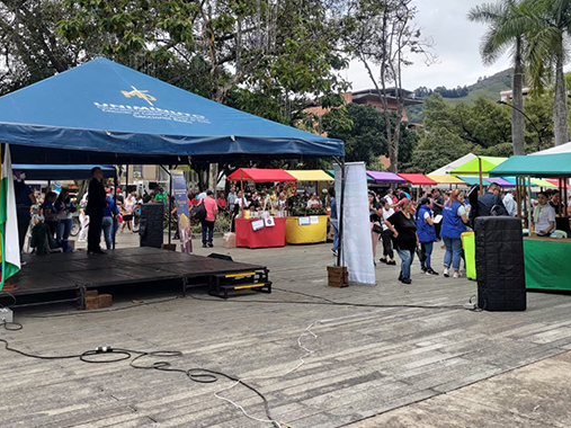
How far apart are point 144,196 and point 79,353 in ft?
53.3

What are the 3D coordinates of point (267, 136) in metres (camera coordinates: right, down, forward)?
(-0.29, -1.24, 9.18)

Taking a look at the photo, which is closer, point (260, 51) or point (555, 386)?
point (555, 386)

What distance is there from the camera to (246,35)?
18665 mm

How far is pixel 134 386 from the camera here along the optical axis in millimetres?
4690

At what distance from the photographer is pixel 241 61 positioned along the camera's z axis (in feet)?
58.9

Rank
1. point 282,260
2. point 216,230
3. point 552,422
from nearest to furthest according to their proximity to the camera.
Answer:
point 552,422 < point 282,260 < point 216,230

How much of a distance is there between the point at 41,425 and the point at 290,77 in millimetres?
13781

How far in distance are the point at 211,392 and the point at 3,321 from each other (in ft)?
12.0

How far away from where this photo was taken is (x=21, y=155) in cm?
1262

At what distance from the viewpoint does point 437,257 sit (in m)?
15.2

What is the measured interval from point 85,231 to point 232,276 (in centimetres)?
1149

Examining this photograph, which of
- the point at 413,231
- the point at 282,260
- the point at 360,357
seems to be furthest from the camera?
the point at 282,260

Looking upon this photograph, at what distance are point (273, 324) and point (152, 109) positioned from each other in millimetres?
4053

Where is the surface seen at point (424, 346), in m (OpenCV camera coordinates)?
(1.46, 1.39, 6.06)

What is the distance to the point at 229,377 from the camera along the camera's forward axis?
4925 millimetres

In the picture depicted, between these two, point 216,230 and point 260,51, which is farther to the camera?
point 216,230

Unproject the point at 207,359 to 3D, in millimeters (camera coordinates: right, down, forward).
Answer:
(-749, 1406, 5509)

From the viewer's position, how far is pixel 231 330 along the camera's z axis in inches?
266

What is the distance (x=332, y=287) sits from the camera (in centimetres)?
996

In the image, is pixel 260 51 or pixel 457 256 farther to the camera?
pixel 260 51

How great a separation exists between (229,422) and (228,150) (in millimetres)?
5385

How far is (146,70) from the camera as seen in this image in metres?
19.2
